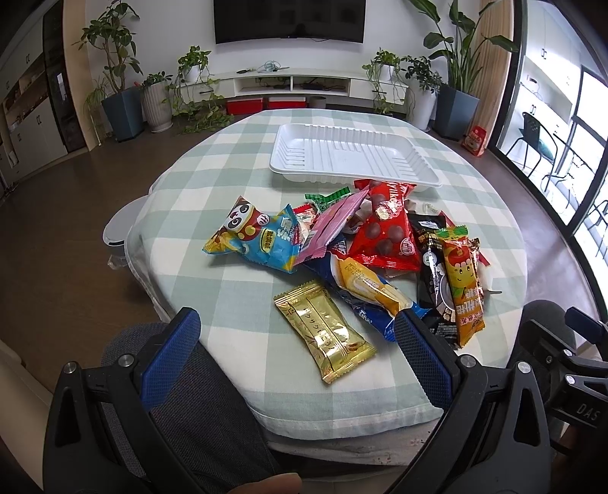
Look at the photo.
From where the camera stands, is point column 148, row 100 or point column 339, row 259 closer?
point column 339, row 259
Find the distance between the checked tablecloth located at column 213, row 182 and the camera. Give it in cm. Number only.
38.1
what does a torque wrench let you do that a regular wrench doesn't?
it lets you tighten a bolt to a specific torque.
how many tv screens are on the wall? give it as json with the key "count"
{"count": 1}
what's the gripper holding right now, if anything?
nothing
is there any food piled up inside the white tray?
no, the white tray is empty.
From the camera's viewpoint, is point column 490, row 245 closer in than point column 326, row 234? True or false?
False.
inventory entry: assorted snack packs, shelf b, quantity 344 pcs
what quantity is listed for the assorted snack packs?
the listed quantity is 344 pcs.
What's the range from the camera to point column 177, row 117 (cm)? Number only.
215.2
